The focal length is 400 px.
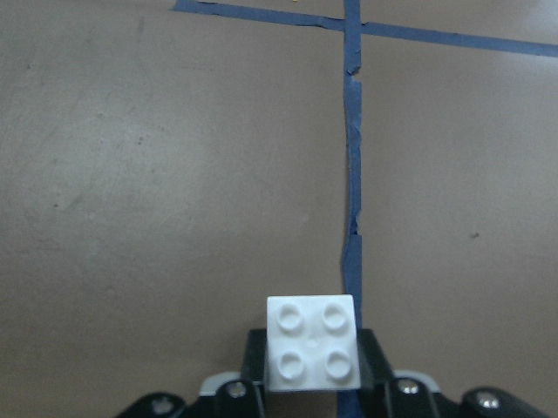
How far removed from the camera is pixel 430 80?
0.748ft

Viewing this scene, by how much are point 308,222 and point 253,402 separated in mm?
94

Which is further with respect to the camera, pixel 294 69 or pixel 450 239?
pixel 294 69

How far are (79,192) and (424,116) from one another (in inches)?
6.97

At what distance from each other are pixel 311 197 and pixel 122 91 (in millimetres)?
113

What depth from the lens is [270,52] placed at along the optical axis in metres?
0.227

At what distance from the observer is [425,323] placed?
17.2cm

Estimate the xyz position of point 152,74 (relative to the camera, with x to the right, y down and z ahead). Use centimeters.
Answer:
(-7.0, -7.0, 21.4)

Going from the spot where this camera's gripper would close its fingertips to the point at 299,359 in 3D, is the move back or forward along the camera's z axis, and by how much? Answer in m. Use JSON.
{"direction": "back", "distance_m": 0.023}

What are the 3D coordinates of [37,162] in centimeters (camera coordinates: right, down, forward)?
(-11.5, -2.1, 18.8)

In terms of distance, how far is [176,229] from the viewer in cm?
18.0

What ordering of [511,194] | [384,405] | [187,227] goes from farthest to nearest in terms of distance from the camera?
1. [511,194]
2. [187,227]
3. [384,405]

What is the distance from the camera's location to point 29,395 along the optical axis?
0.149 meters

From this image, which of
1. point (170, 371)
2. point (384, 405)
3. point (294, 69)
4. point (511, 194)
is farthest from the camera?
point (294, 69)

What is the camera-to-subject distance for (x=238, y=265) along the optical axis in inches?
6.91

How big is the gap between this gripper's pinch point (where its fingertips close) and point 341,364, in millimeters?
27

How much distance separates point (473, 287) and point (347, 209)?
2.60 inches

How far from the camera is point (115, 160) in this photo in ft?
0.628

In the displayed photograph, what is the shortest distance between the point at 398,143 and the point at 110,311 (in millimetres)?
156

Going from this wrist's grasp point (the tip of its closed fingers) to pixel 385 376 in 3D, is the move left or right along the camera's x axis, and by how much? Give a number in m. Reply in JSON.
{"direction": "right", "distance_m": 0.019}

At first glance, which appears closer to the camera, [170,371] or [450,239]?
[170,371]

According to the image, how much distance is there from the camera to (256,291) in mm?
171

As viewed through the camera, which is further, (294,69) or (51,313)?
(294,69)

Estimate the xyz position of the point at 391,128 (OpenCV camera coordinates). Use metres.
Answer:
(0.057, -0.041, 0.212)

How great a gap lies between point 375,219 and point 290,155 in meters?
0.052

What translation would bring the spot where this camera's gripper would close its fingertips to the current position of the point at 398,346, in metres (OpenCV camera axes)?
(0.037, -0.002, 0.007)

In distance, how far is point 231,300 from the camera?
0.555 feet
